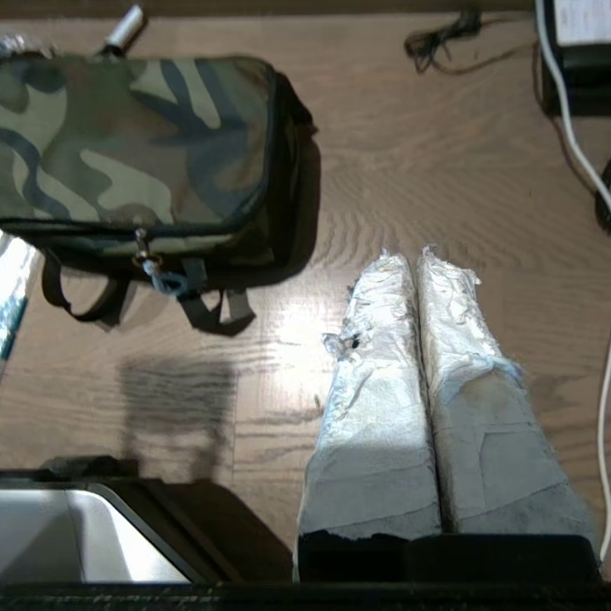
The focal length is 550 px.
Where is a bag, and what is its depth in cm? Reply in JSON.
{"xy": [131, 154], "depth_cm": 55.6}
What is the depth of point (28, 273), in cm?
71.3
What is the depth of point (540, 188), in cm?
71.6
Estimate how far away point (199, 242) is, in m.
0.561
